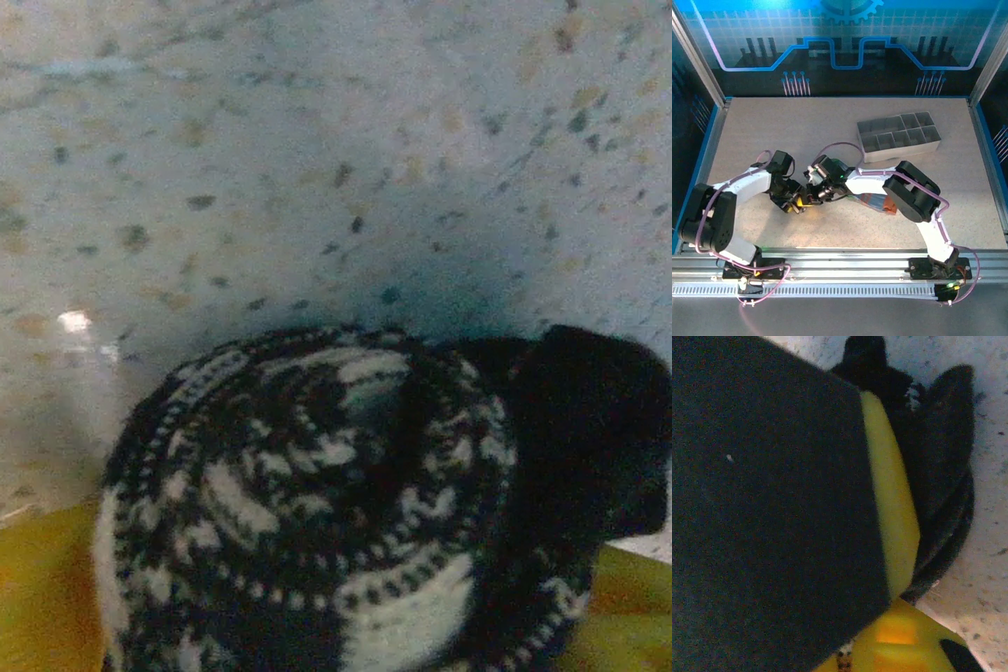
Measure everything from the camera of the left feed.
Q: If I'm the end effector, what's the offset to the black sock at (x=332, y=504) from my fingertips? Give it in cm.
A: right 0.5 centimeters, up 3.0 centimeters, back 2.3 centimeters
